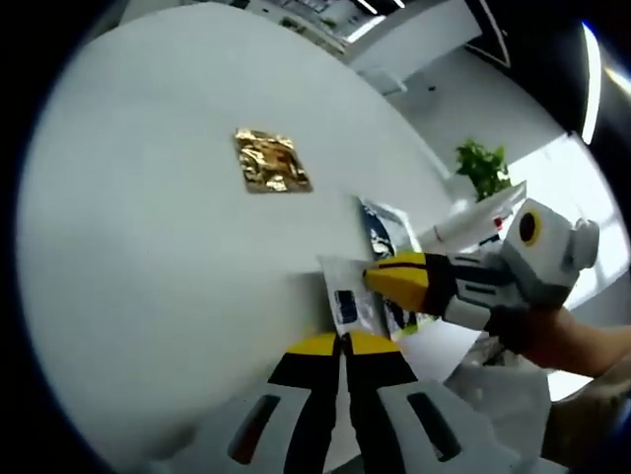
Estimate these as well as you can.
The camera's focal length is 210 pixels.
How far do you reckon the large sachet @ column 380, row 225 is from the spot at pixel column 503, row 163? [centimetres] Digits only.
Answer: 101
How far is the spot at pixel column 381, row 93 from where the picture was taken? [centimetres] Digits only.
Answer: 108
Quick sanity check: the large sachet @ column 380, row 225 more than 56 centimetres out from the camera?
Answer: Nope
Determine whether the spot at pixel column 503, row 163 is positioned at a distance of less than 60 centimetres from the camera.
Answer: Nope
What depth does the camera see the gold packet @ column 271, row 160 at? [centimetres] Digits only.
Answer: 16
